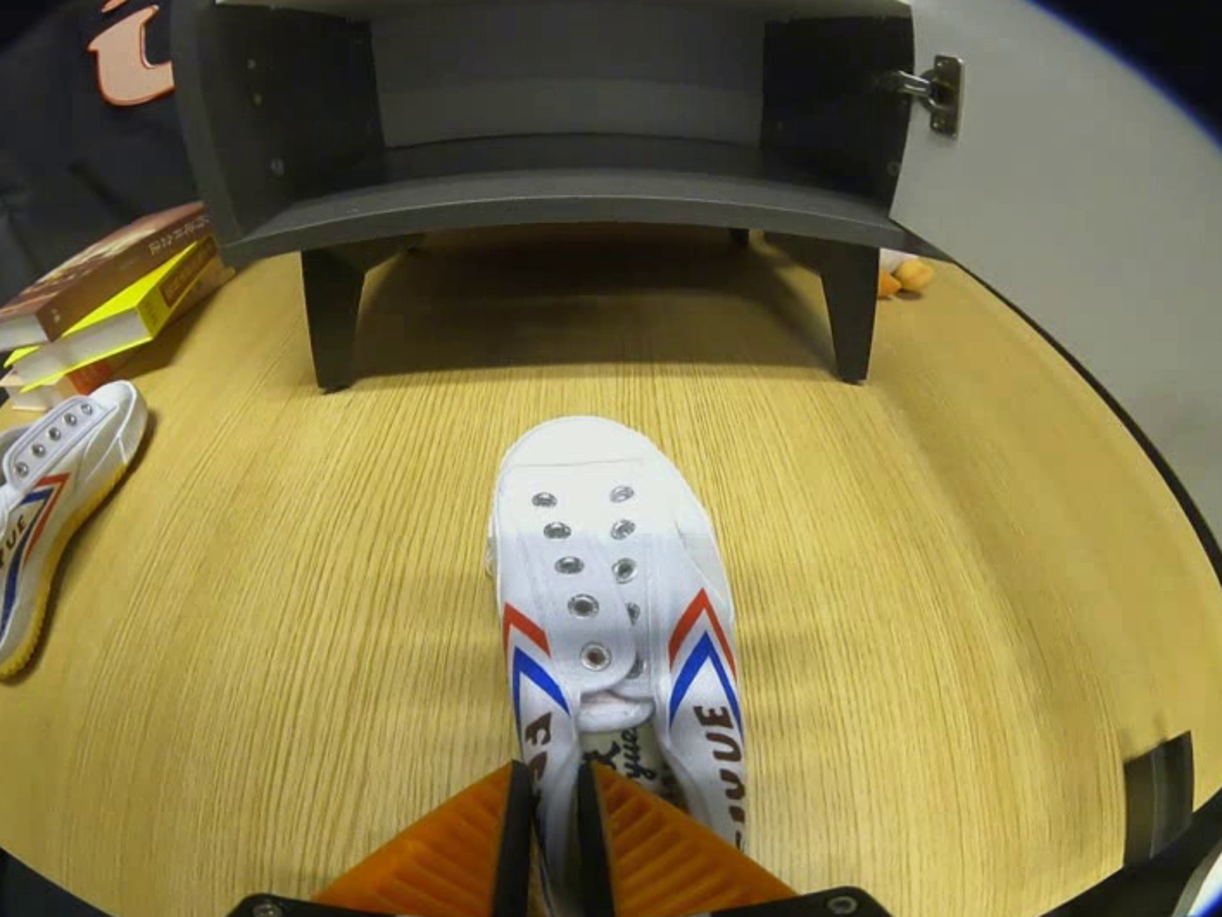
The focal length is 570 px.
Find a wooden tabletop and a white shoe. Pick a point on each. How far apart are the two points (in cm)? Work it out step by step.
Wooden tabletop: at (957, 589), depth ≈ 20.9 cm
White shoe: at (617, 626), depth ≈ 15.1 cm
Offset across the image ≈ 16.4 cm
Depth offset = 20.9 − 15.1 = 5.8 cm
Distance = √(offset across the image² + depth offset²) = √(16.4² + 5.8²) = 17.4 cm
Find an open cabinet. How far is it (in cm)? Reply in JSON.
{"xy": [561, 194], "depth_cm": 20.2}
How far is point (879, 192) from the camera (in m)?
0.22
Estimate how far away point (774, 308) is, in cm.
35.1
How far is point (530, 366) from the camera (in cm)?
30.4
